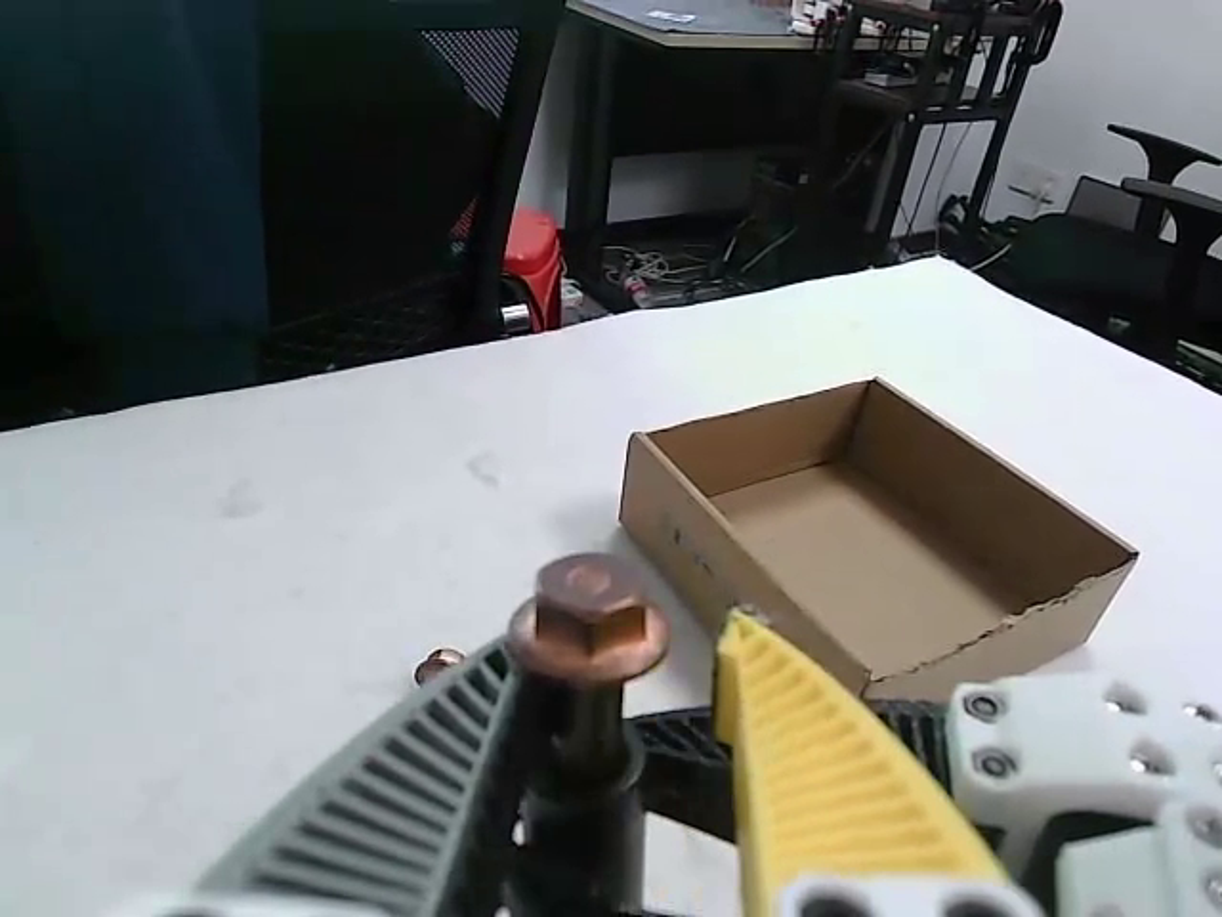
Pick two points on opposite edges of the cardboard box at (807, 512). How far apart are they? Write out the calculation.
True size ≈ 19.2 cm
Edge pixels: (678, 428), (1039, 664)
Apparent size = √((1039 - 678)² + (664 - 428)²) = 431 px
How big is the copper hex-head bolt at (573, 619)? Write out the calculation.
True size ≈ 2.0 cm
Edge pixels: (512, 619), (663, 619)
Apparent size = 663 - 512 = 151 px
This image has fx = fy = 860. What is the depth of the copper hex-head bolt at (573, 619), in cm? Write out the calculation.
Distance = focal length · true size / apparent size = 860 · 2.0 / 151 = 11.4 cm
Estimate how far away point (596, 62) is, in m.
2.370
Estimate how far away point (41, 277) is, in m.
0.509
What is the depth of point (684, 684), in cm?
35.7
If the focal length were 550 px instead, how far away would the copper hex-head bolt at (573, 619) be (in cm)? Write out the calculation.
Distance = focal length · true size / apparent size = 550 · 2.0 / 151 = 7.3 cm
